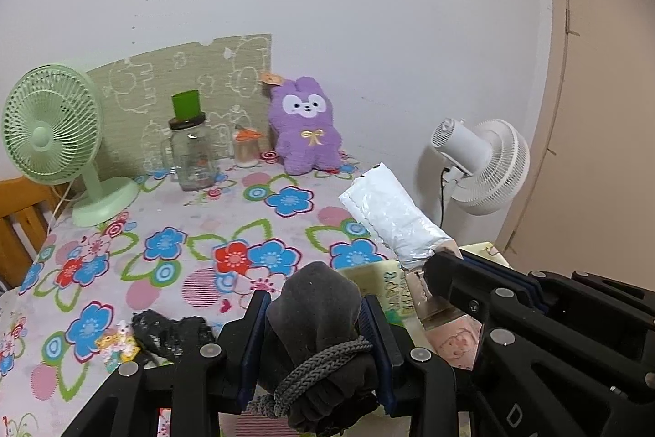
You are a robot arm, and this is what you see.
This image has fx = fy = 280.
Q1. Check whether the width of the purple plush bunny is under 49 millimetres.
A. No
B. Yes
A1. A

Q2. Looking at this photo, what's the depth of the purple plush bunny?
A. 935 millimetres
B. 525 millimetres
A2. B

